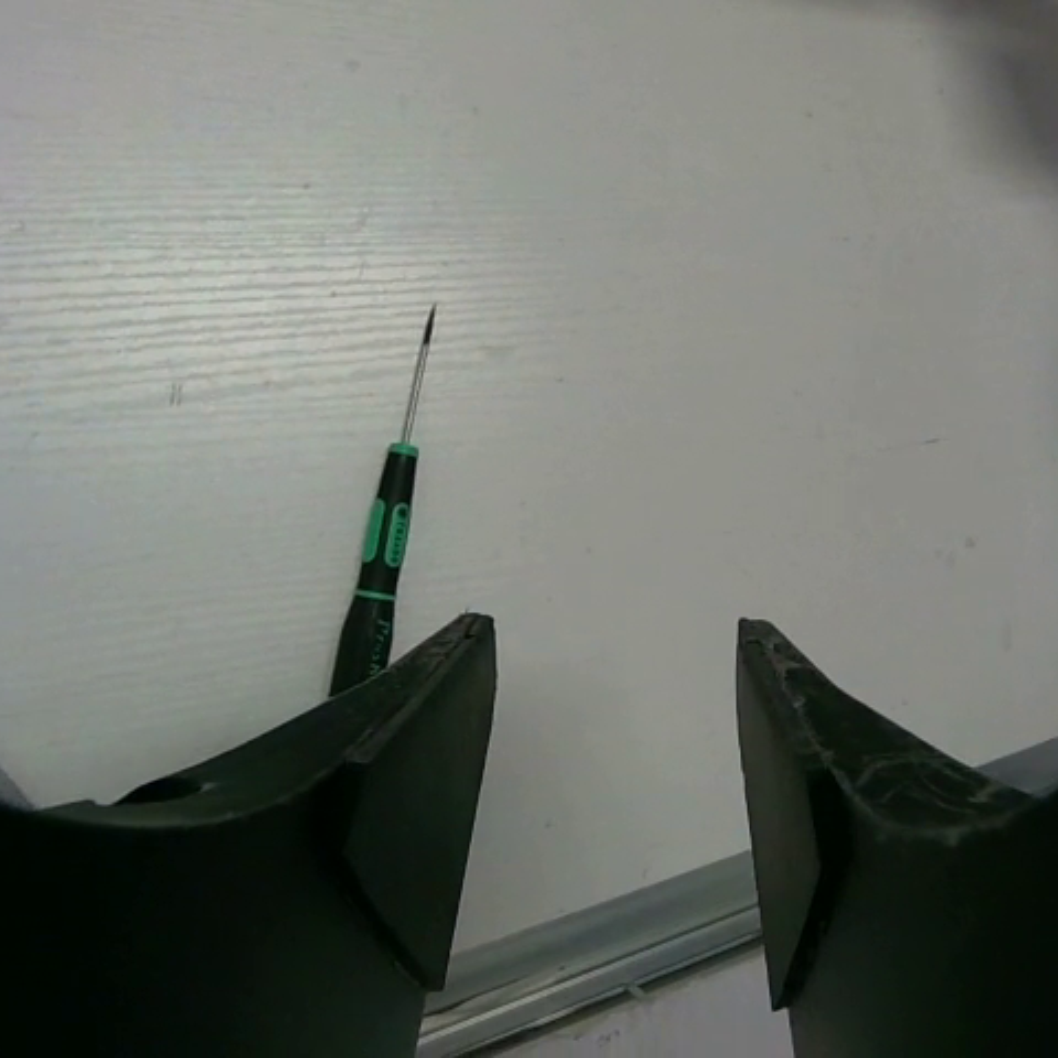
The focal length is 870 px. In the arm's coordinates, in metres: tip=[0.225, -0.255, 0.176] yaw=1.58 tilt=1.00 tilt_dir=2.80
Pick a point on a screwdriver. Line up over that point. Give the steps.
Screwdriver: pixel (364, 644)
Going straight down, the gripper lands at: (405, 594)
Gap right in the picture ≈ -0.015 m
Gap up in the picture ≈ -0.015 m
Picture right, in the arm's axes = (cos(yaw), sin(yaw)) = (cos(1.58), sin(1.58)) = (-0.009, 1.000)
Picture up, in the arm's axes = (-sin(yaw), cos(yaw)) = (-1.000, -0.009)
Move = gap right × picture right + gap up × picture up = -0.015 × (-0.009, 1.000) + (-0.015) × (-1.000, -0.009) = (0.015, -0.015) m
New position = tip + move = (0.225, -0.255) + (0.015, -0.015) = (0.240, -0.270) m
Length of the move = √(0.015² + (-0.015)²) = 0.021 m
Already lined up (within 0.02 m)? 0.021 ≥ 0.02, so no
